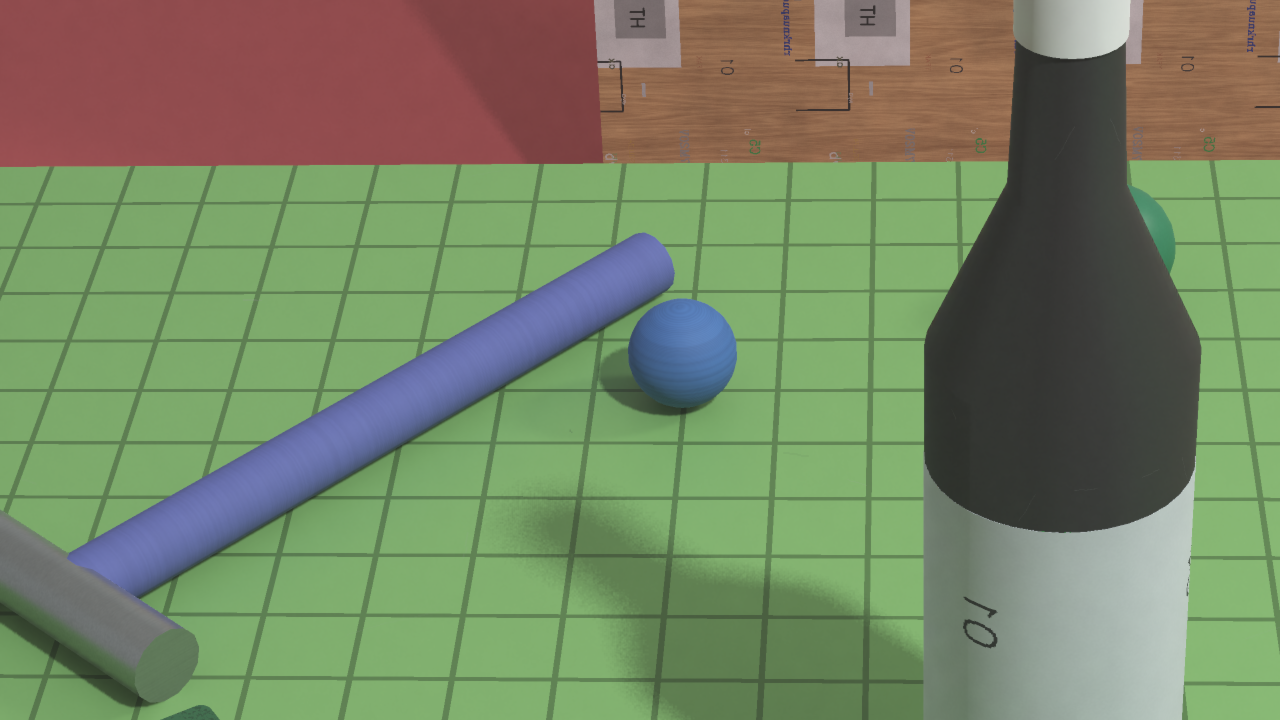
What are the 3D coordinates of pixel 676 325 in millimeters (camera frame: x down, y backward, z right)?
(-12, -1248, 13)

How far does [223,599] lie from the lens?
1186 mm

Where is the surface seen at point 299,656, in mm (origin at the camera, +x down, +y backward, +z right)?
(99, -1158, -114)

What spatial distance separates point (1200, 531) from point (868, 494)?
0.116m

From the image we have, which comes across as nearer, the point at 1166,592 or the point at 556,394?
the point at 1166,592

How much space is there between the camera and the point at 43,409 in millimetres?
1289

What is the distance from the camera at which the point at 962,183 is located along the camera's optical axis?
54.98 inches

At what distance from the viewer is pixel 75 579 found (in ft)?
3.790

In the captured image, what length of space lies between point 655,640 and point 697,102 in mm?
1468

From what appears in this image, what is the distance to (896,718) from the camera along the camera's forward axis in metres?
1.117

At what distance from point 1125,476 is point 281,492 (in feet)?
1.226

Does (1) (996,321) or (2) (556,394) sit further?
(2) (556,394)

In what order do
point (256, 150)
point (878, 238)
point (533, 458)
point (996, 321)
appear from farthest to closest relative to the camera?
point (256, 150)
point (878, 238)
point (533, 458)
point (996, 321)

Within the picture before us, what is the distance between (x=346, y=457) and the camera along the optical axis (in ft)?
4.027

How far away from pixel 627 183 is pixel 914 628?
0.314 m

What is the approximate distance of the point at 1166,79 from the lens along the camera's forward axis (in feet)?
8.398

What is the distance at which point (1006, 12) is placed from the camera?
253.8cm
